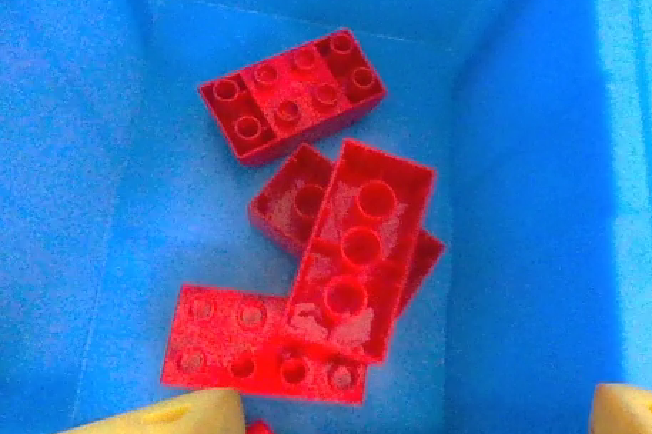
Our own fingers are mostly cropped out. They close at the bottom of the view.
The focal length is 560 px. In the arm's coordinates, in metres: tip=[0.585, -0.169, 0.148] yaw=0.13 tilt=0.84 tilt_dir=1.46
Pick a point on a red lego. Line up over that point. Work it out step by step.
Red lego: pixel (283, 210)
Where the gripper would land: (330, 419)
Gap right in the image: about -0.023 m
Gap up in the image: about 0.070 m
Image right, in the arm's axes = (cos(yaw), sin(yaw)) = (cos(0.13), sin(0.13)) = (0.992, 0.130)
Image up, in the arm's axes = (-sin(yaw), cos(yaw)) = (-0.130, 0.992)
Move = gap right * image right + gap up * image up = -0.023 * (0.992, 0.130) + 0.070 * (-0.130, 0.992) = (-0.032, 0.066) m
Goal = tip + move = (0.585, -0.169) + (-0.032, 0.066) = (0.553, -0.103) m
Length of the move = sqrt((-0.032)^2 + 0.066^2) = 0.073 m
Lined up already (within 0.02 m)? 0.073 >= 0.02, so no
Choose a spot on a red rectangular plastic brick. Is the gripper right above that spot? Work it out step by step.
Red rectangular plastic brick: pixel (357, 260)
Where the gripper would land: (330, 419)
Gap right in the image: about 0.000 m
Gap up in the image: about 0.046 m
Image right, in the arm's axes = (cos(yaw), sin(yaw)) = (cos(0.13), sin(0.13)) = (0.992, 0.130)
Image up, in the arm's axes = (-sin(yaw), cos(yaw)) = (-0.130, 0.992)
Move = gap right * image right + gap up * image up = 0.000 * (0.992, 0.130) + 0.046 * (-0.130, 0.992) = (-0.006, 0.046) m
Goal = tip + move = (0.585, -0.169) + (-0.006, 0.046) = (0.579, -0.123) m
Length of the move = sqrt((-0.006)^2 + 0.046^2) = 0.046 m
Lined up (within 0.02 m)? 0.046 >= 0.02, so no
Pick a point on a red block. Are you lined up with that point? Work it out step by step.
Red block: pixel (316, 89)
Where the gripper would land: (330, 419)
Gap right in the image: about -0.015 m
Gap up in the image: about 0.113 m
Image right, in the arm's axes = (cos(yaw), sin(yaw)) = (cos(0.13), sin(0.13)) = (0.992, 0.130)
Image up, in the arm's axes = (-sin(yaw), cos(yaw)) = (-0.130, 0.992)
Move = gap right * image right + gap up * image up = -0.015 * (0.992, 0.130) + 0.113 * (-0.130, 0.992) = (-0.030, 0.110) m
Goal = tip + move = (0.585, -0.169) + (-0.030, 0.110) = (0.555, -0.059) m
Length of the move = sqrt((-0.030)^2 + 0.110^2) = 0.114 m
Lined up (within 0.02 m)? 0.114 >= 0.02, so no
